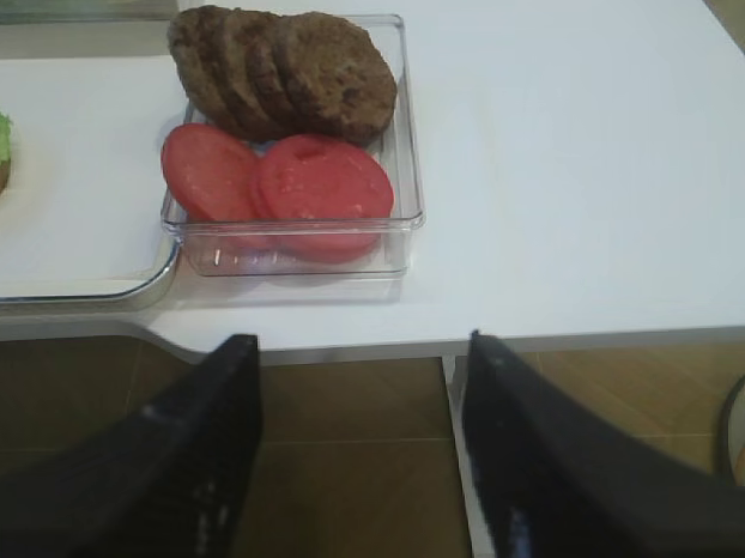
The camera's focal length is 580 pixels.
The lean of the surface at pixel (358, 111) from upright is 55°.
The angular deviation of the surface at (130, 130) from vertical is 89°.
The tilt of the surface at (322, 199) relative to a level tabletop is 18°.
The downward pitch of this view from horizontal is 55°.
